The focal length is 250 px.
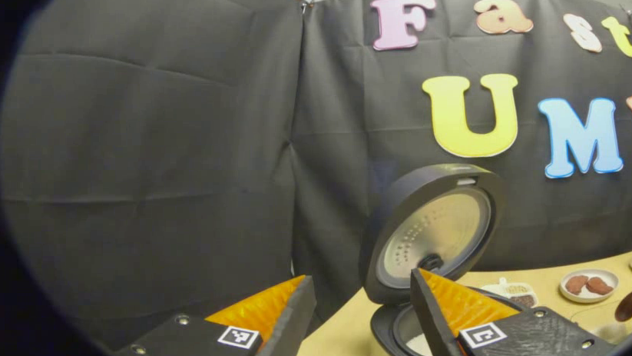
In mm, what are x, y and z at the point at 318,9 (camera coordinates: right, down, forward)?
(-38, -1051, 1069)

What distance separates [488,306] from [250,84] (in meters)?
0.99

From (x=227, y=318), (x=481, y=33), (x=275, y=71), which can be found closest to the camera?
(x=227, y=318)

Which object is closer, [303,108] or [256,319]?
[256,319]

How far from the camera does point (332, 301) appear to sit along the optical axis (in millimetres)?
939

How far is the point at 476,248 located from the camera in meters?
0.34

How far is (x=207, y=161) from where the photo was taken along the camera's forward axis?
756 millimetres

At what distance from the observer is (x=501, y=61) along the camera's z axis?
0.60 meters

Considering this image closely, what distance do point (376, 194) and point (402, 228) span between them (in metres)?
0.53

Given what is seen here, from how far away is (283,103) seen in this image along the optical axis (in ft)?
3.28

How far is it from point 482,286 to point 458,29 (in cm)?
105.5

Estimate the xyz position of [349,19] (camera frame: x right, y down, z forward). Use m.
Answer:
(0.129, -0.875, 0.961)

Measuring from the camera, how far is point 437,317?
89 millimetres

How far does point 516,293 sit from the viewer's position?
0.38m

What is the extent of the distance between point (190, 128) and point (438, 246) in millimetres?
763

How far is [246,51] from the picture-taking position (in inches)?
33.72

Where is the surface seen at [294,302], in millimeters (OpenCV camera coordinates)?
(-15, 81, 124)

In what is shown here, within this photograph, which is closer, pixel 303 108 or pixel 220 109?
pixel 220 109

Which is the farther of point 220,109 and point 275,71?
point 275,71

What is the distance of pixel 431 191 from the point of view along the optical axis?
262 mm

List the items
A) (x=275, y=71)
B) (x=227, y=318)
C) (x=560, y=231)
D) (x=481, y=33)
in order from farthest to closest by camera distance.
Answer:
(x=275, y=71) → (x=481, y=33) → (x=560, y=231) → (x=227, y=318)

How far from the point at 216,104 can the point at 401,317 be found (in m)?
0.85

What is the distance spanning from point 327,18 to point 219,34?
1.976 ft
